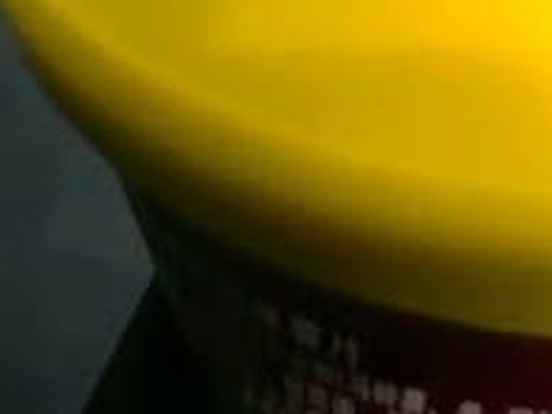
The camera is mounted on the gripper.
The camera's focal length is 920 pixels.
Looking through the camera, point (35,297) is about 248 millimeters away.
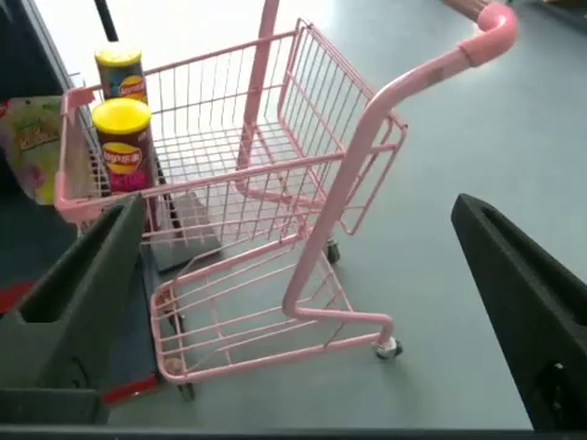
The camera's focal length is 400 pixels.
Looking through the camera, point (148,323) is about 1021 millimeters away.
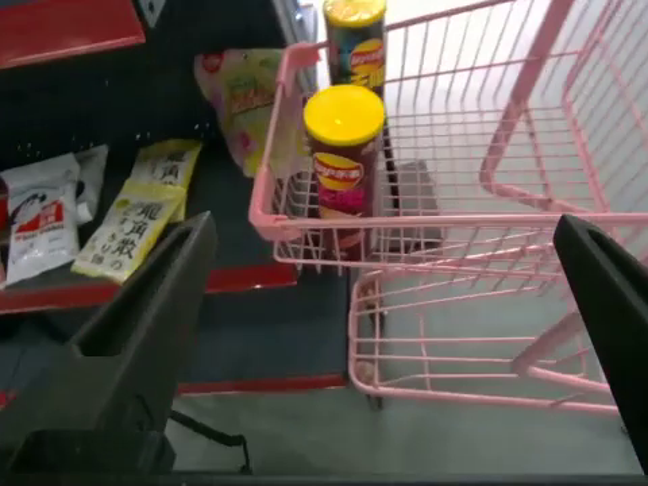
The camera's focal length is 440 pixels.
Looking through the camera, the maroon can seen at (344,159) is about 372 millimeters away.
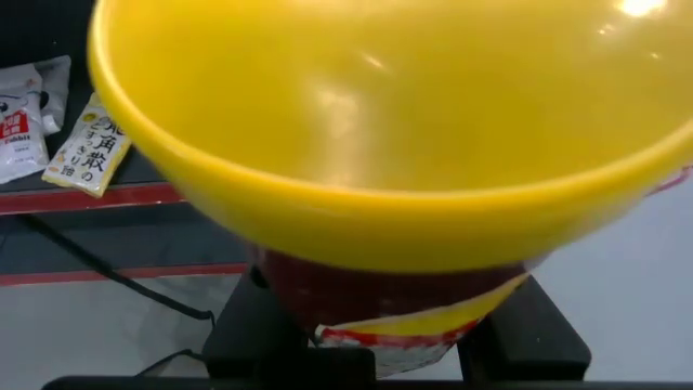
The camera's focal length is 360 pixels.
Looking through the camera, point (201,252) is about 967 millimeters away.
